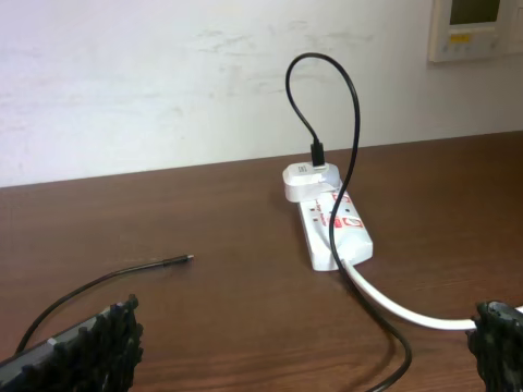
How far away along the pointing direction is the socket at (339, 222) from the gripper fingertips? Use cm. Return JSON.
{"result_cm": 27.0}

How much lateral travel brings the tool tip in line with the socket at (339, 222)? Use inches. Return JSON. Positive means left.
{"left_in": -1.3}

